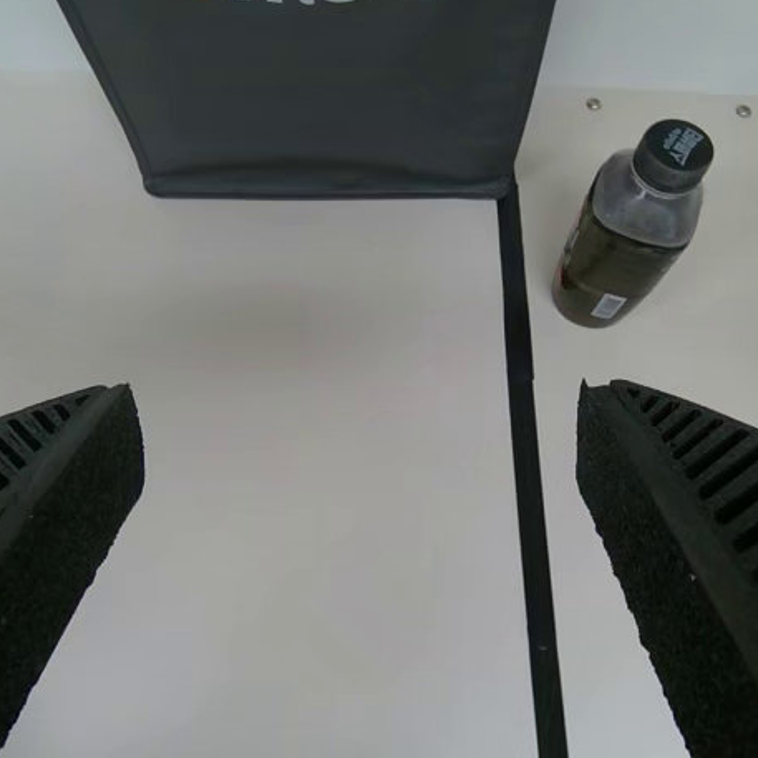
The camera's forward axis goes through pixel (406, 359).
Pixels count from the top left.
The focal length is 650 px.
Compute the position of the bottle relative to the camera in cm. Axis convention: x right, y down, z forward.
(13.6, -8.2, 37.8)
